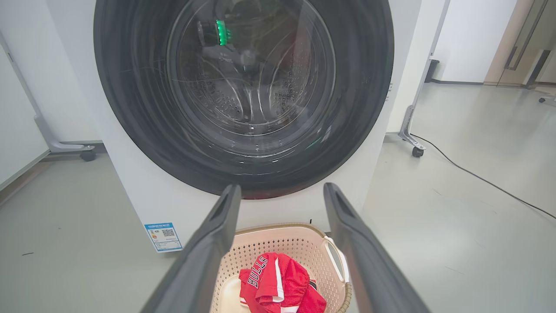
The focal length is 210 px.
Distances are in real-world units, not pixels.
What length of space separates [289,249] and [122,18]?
51.4 cm

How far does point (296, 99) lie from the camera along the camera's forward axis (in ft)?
1.358

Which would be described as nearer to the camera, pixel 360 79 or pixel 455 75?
pixel 360 79

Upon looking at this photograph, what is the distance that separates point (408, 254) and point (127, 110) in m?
0.718

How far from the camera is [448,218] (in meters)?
0.690

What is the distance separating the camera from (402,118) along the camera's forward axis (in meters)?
1.105

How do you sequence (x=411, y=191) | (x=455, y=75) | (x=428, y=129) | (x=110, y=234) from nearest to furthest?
(x=110, y=234) → (x=411, y=191) → (x=428, y=129) → (x=455, y=75)

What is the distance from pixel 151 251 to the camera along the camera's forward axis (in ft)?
1.805

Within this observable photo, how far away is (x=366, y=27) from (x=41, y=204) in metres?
1.042

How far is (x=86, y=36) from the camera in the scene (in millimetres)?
286

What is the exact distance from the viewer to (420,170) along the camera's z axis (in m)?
0.933

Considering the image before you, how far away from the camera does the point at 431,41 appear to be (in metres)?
0.902

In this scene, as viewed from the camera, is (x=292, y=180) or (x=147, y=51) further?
(x=292, y=180)

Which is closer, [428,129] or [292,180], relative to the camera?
[292,180]

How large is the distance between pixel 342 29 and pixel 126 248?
706 mm

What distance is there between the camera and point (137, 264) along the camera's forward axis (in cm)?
51.8

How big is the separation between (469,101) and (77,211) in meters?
2.950

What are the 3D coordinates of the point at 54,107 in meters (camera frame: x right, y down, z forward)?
(-0.863, -0.179, 0.780)

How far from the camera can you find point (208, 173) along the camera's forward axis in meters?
0.399

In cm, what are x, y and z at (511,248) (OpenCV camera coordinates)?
(68.3, 27.7, 58.6)

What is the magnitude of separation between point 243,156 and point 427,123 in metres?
1.494

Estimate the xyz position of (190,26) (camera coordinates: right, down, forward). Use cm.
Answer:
(-13.4, -19.4, 31.9)

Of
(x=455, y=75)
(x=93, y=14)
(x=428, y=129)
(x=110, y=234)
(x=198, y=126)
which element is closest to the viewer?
(x=93, y=14)
